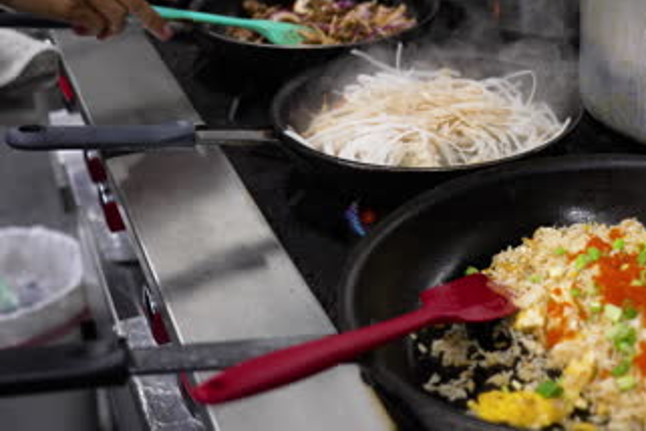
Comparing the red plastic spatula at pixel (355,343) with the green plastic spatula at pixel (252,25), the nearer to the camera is the red plastic spatula.
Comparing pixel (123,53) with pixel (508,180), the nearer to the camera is pixel (508,180).
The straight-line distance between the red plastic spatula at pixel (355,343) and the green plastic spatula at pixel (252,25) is 0.67 meters.
